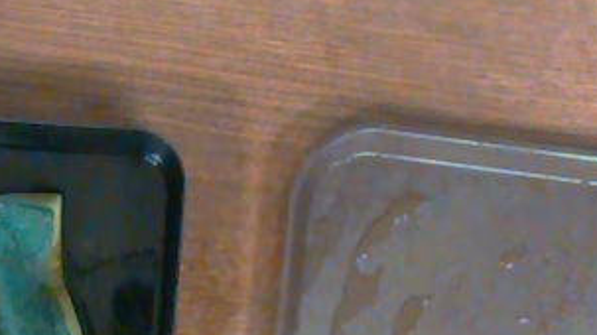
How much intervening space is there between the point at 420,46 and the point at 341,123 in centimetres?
6.5

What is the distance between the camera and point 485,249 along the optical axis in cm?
36.4

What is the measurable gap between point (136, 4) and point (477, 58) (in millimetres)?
195

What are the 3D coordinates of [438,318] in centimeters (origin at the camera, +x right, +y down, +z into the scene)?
(7.6, 8.3, 35.4)

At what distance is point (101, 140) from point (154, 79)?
0.158 ft

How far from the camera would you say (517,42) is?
386 millimetres

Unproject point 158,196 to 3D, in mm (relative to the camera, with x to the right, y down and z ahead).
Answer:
(-74, 15, 331)

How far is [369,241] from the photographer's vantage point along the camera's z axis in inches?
13.86

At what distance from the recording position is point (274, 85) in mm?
356

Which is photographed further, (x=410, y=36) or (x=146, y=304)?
(x=410, y=36)

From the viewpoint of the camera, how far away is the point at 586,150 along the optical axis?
0.38 metres

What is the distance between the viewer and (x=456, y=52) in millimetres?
377

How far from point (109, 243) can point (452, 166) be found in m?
0.19

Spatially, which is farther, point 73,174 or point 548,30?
point 548,30

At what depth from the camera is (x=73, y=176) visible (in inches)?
12.81

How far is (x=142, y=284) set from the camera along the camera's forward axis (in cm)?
32.6

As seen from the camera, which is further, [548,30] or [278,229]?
[548,30]

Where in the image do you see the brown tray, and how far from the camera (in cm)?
(562,306), 36.7 cm
